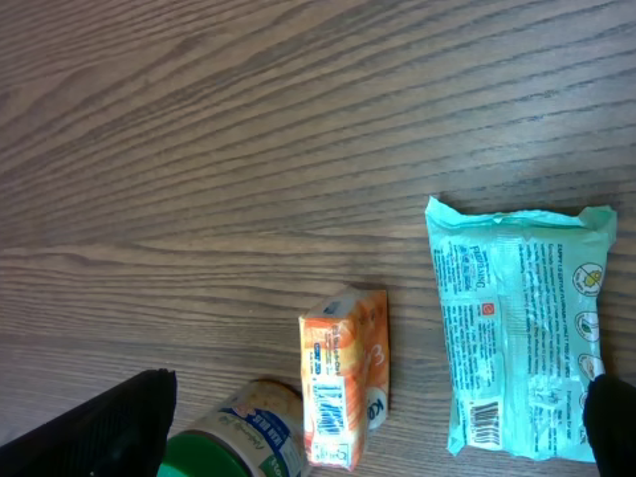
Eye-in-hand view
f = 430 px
**To shift a zoomed-in viewing window from the barcode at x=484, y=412 over to the orange packet at x=346, y=323, would the window move left or right?**
left

**Suppose the image is cut in two down the middle and only the right piece is saved. Is the barcode in the saved piece?**
yes

**If this photo were rotated 180 degrees, which would then sit nearer the top edge, the orange packet at x=346, y=323 or the barcode?**
the barcode

